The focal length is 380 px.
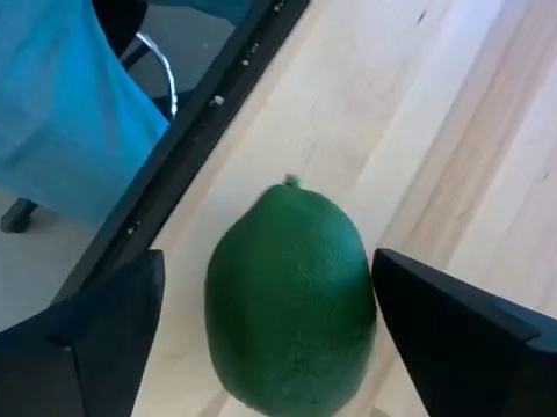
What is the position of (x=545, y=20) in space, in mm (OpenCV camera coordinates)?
(96, -68, 148)

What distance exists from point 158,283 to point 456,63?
12.8 centimetres

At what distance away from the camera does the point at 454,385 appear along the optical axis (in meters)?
0.078

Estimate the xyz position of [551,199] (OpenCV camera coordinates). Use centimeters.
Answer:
(9.2, -0.3, 13.9)

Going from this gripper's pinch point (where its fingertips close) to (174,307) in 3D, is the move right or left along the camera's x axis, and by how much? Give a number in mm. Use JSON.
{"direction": "left", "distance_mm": 34}

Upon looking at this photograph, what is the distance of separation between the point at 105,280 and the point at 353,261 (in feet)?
0.202

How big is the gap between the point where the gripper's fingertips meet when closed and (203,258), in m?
0.031

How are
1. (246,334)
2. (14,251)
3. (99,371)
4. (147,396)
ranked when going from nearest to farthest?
(99,371) → (246,334) → (147,396) → (14,251)

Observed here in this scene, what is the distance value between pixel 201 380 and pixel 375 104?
113 millimetres

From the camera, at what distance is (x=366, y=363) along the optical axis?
4.09 inches

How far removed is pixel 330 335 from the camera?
9.4 cm

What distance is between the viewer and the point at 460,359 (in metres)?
0.076

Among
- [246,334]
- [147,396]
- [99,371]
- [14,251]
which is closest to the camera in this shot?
[99,371]

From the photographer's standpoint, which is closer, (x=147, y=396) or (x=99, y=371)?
(x=99, y=371)

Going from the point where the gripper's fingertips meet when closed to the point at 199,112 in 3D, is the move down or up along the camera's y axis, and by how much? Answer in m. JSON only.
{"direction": "up", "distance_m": 0.053}

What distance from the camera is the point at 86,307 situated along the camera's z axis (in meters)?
0.068

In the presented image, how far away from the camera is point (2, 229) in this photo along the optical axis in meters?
0.627

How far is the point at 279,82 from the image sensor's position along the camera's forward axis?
13.9 centimetres

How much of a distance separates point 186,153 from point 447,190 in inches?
3.60

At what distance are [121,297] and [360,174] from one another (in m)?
0.091

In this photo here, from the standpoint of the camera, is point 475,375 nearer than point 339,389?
Yes

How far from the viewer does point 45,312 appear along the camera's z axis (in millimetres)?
66

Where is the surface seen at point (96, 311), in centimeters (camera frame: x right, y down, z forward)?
(-3.4, 1.9, 6.7)

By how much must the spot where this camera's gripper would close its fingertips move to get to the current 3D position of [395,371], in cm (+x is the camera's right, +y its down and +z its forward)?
(3.9, 3.4, 1.8)

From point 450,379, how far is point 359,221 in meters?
0.063

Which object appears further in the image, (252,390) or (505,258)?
(505,258)

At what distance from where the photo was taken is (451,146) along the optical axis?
139 millimetres
